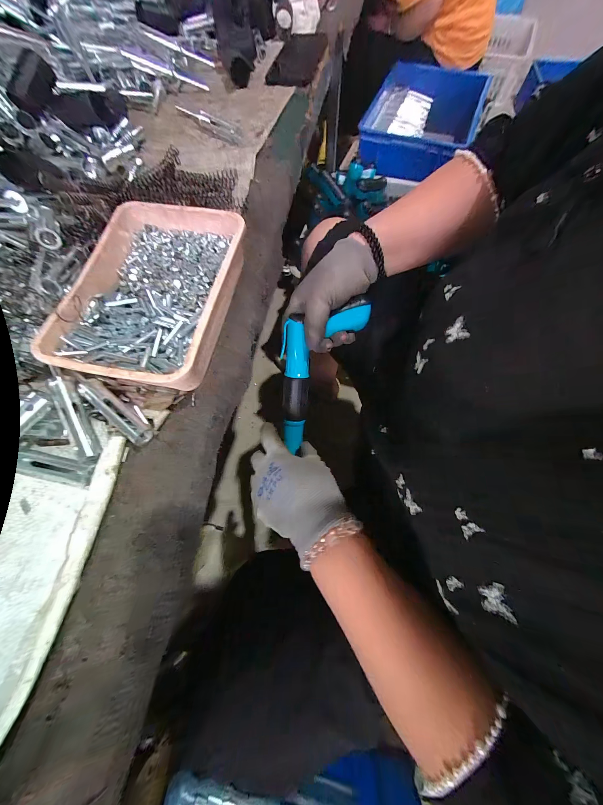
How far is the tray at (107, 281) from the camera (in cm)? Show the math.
Endpoints: (174, 205), (117, 380)
Physical size: about 18.3 cm
Size in the image = sqrt((174 - 117)^2 + (380 - 205)^2) = 184 px
Focal length: about 260 px
Distance from the camera = focal length * physical size / size in the image = 260 * 18.3 / 184 = 25.9 cm
